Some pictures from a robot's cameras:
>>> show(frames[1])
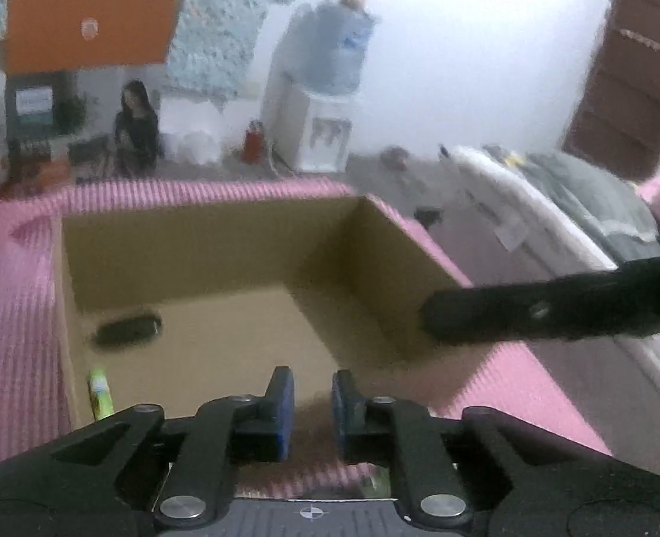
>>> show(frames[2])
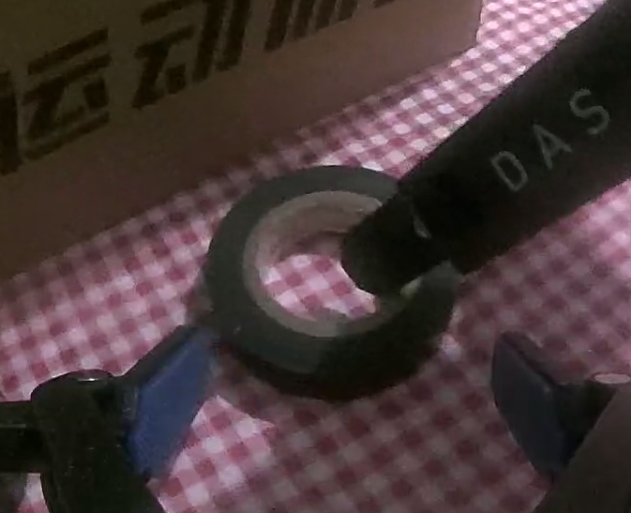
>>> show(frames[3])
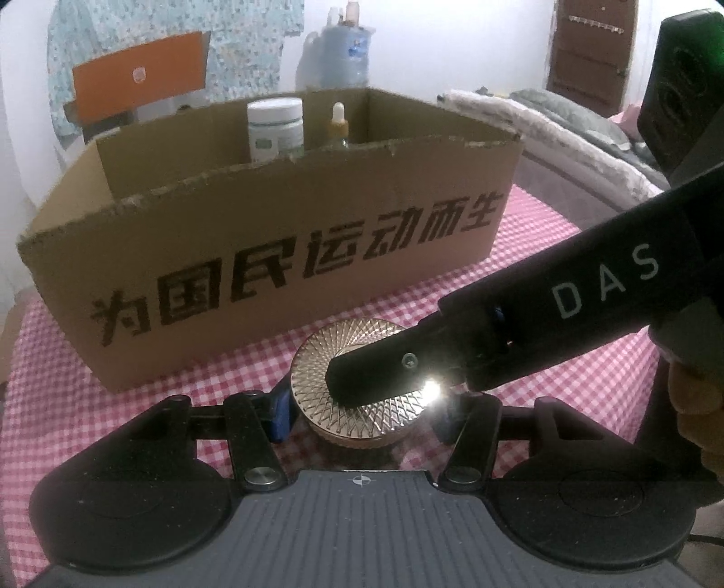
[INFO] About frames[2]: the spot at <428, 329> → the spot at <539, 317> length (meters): 0.04
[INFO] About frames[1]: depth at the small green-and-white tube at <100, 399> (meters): 0.30
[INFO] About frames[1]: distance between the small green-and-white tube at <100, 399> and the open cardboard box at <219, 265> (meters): 0.17
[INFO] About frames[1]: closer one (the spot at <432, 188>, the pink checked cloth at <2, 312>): pink checked cloth at <2, 312>
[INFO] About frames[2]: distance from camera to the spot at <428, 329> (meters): 0.17
